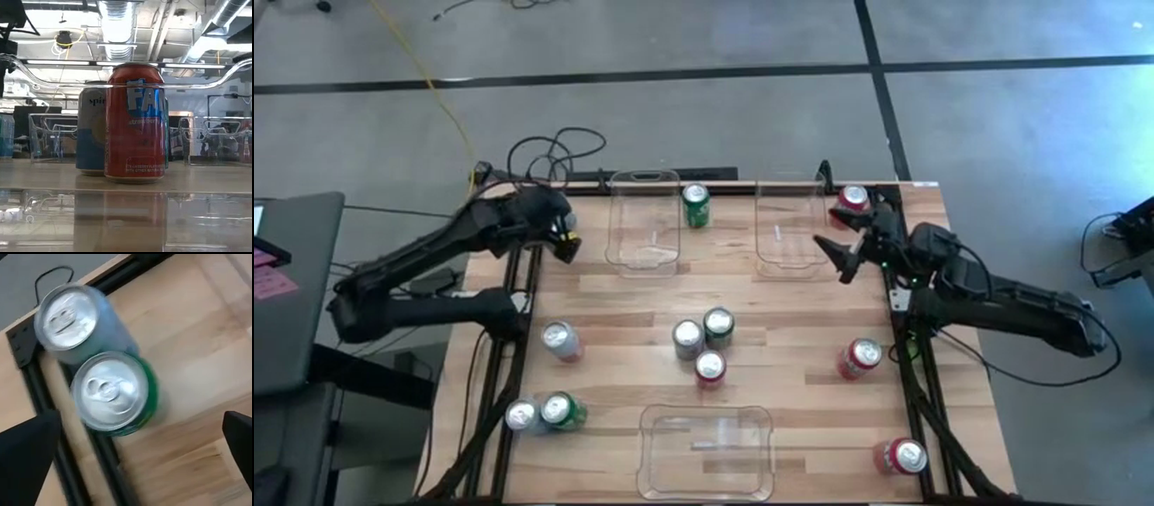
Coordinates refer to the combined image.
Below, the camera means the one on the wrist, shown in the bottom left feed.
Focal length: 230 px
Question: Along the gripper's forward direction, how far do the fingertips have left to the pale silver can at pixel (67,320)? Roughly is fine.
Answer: 0.09 m more.

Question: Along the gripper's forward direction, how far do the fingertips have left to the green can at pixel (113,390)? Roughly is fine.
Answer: 0.05 m more.

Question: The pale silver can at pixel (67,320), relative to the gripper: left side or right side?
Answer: My answer: left.

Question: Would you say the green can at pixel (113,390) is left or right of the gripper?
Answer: Left.

